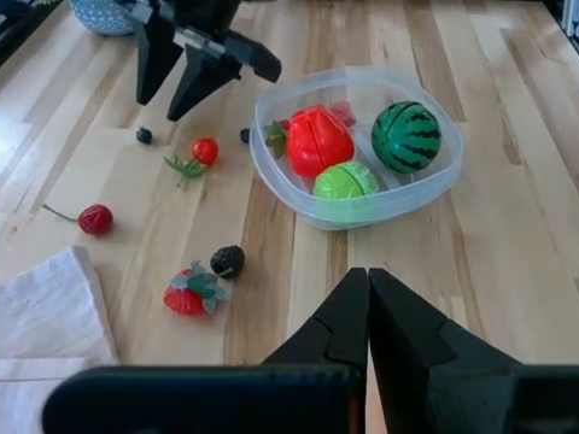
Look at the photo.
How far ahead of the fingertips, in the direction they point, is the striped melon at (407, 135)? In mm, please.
228
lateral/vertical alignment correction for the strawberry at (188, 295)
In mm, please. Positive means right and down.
(-116, 88)
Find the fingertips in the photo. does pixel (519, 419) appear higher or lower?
lower
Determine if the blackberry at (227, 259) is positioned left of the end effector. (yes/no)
yes
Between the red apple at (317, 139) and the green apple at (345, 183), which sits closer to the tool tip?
green apple
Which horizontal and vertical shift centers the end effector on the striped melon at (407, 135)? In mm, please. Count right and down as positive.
(45, -12)
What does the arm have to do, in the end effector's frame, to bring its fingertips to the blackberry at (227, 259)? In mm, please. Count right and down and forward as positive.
(-94, 73, 169)
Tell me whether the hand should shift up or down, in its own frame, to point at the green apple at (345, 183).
down
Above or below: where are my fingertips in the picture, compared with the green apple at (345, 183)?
below
